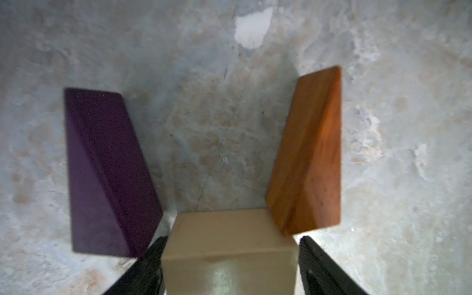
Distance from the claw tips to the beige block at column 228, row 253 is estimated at 2.8 cm.
